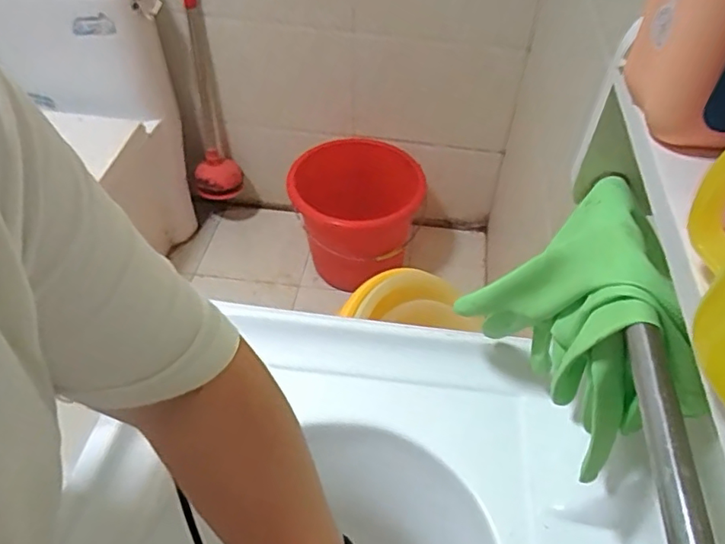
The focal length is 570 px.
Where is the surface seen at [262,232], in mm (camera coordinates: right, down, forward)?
(-318, -128, 1831)

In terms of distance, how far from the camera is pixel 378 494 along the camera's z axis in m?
0.513

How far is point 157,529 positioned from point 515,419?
0.324 metres

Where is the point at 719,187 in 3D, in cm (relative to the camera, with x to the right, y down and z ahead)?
(12.0, -2.8, 18.4)

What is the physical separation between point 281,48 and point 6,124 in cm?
135.0

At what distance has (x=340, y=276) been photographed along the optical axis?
1.520 metres

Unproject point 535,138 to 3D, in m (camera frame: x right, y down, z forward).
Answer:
(0.445, -0.343, 1.430)

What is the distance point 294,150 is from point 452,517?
134.7 centimetres

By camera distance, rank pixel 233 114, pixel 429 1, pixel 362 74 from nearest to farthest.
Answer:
pixel 429 1 < pixel 362 74 < pixel 233 114

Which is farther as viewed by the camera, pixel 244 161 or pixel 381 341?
pixel 244 161

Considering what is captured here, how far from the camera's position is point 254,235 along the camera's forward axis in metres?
1.839

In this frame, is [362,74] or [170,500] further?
[362,74]

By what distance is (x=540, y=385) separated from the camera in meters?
0.517

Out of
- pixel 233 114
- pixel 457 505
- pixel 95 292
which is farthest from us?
pixel 233 114

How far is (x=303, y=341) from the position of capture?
0.552 metres

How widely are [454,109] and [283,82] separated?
0.466 metres

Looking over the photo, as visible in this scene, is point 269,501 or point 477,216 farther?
point 477,216

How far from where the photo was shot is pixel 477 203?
1700 mm

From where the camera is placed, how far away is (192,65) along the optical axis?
1479 millimetres

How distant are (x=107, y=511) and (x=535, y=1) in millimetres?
1009

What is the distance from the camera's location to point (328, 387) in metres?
0.546

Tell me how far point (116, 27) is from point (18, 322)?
1.237 m

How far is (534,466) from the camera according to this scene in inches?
19.34
